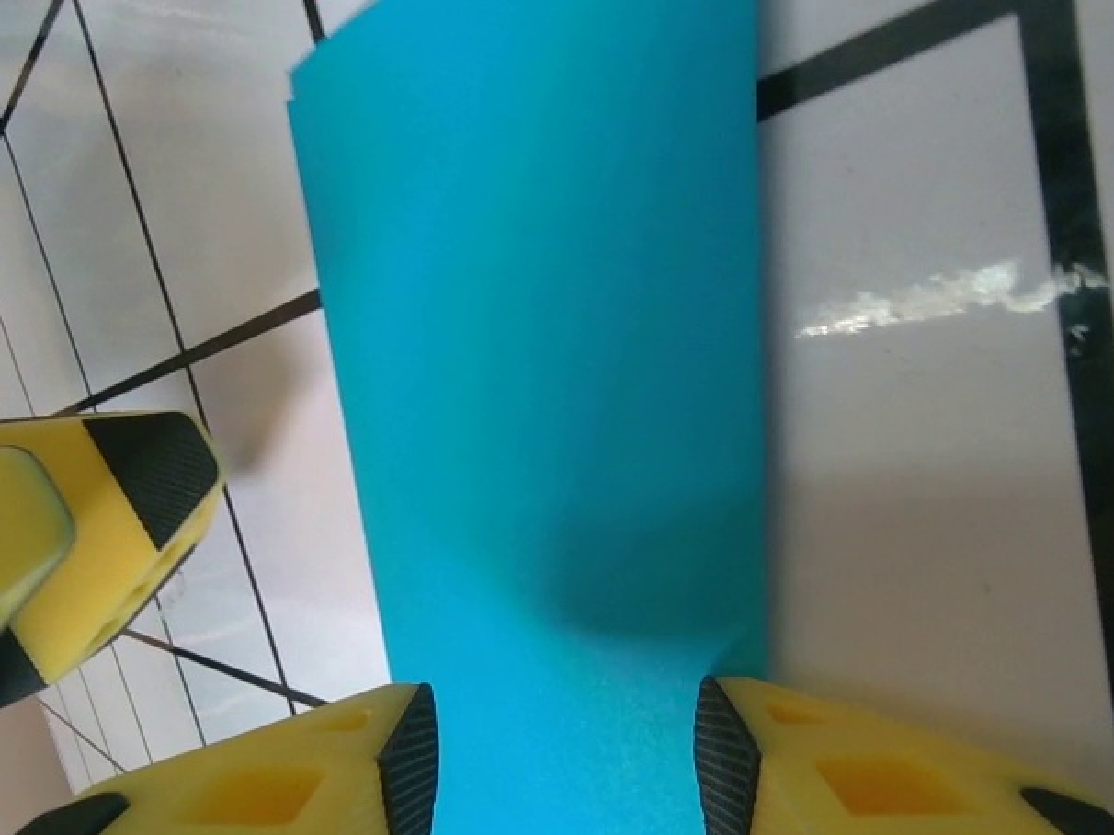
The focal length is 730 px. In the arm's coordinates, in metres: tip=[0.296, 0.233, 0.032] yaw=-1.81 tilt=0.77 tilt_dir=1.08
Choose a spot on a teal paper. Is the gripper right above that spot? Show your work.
Teal paper: pixel (528, 173)
Spot straight below the gripper: (657, 653)
Offset right in the picture ≈ -0.022 m
Offset up in the picture ≈ 0.068 m
Picture right, in the arm's axes = (cos(yaw), sin(yaw)) = (cos(-1.81), sin(-1.81)) = (-0.237, -0.972)
Picture up, in the arm's axes = (-sin(yaw), cos(yaw)) = (0.972, -0.237)
Move = offset right × picture right + offset up × picture up = -0.022 × (-0.237, -0.972) + 0.068 × (0.972, -0.237) = (0.071, 0.005) m
Goal = tip + move = (0.296, 0.233) + (0.071, 0.005) = (0.367, 0.238) m
Distance to move = √(0.071² + 0.005²) = 0.071 m
Lined up (within 0.02 m)? 0.071 ≥ 0.02, so no
